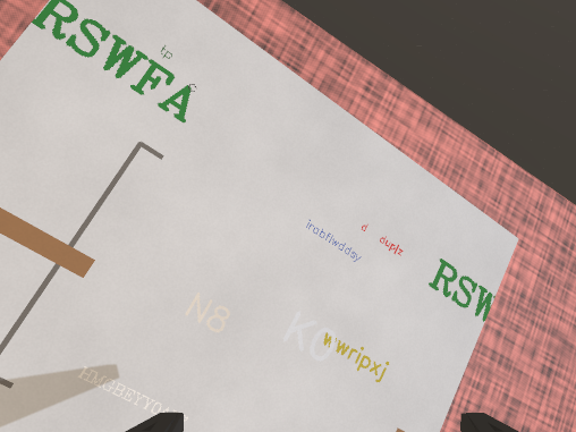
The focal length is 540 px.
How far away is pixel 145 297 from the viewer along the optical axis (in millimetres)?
187

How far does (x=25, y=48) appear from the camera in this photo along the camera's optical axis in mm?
184

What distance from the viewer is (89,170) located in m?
0.186

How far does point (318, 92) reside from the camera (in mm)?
219

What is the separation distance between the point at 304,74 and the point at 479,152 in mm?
89

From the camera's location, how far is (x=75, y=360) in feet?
0.581

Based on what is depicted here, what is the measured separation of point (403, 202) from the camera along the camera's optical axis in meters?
0.226

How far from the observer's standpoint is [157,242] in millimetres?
190

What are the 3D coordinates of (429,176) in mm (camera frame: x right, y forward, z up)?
(62, 232, 17)

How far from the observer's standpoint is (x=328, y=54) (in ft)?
0.730

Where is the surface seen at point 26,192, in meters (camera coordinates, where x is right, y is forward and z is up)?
(-0.084, 0.179, 0.008)

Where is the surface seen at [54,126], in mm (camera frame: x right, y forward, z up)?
(-77, 184, 30)

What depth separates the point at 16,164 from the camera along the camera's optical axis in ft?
0.587
